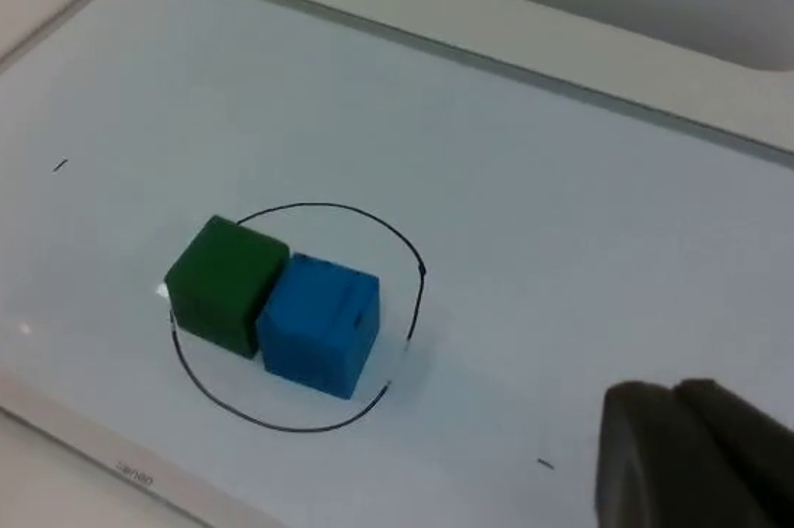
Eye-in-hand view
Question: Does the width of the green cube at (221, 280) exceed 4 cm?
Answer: yes

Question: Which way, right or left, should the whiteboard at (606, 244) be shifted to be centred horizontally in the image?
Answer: left

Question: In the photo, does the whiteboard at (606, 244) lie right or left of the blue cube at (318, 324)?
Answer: right

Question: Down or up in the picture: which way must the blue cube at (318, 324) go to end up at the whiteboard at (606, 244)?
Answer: up

